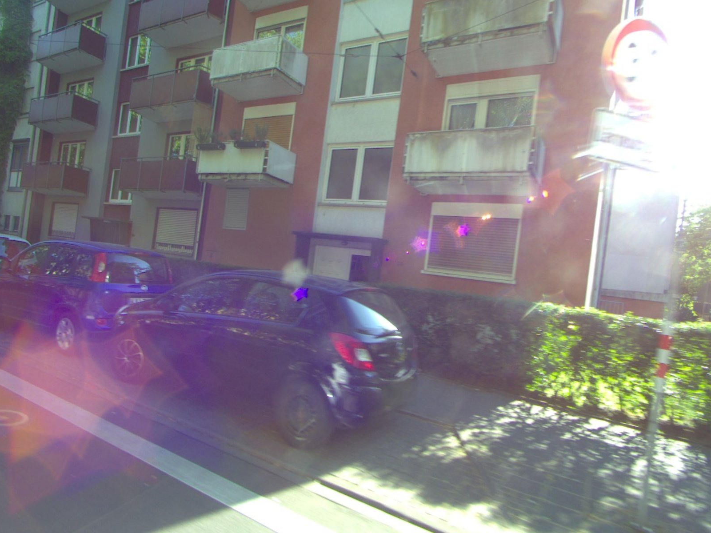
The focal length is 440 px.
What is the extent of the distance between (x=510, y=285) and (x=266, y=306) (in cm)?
653

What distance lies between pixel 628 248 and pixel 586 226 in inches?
764

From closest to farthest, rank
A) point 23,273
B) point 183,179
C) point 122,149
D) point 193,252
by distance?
point 23,273, point 183,179, point 193,252, point 122,149

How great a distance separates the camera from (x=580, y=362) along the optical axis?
6.04 m

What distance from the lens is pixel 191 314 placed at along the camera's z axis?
180 inches

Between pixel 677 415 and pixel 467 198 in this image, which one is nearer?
pixel 677 415

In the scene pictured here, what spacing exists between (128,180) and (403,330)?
14472 millimetres

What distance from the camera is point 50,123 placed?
18.9m

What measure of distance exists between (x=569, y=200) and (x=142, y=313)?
319 inches

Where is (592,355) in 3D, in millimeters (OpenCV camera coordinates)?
(3199, 1170, 5974)

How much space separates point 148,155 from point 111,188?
3.12 meters

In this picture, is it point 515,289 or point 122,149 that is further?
point 122,149

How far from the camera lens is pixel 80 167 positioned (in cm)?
1832

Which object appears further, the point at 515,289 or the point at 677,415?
the point at 515,289

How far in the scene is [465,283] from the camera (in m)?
9.92

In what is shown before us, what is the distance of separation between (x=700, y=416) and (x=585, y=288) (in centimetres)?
339

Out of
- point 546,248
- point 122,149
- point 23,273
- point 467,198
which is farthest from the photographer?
point 122,149

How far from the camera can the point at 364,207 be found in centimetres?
1151

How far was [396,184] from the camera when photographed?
11.0m

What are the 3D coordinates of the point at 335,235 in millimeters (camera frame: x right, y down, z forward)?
(-496, -735, 10923)

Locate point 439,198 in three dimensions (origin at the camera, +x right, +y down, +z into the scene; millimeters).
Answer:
(1960, -1540, 10380)

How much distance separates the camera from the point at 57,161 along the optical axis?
801 inches

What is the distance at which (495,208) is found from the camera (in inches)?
384
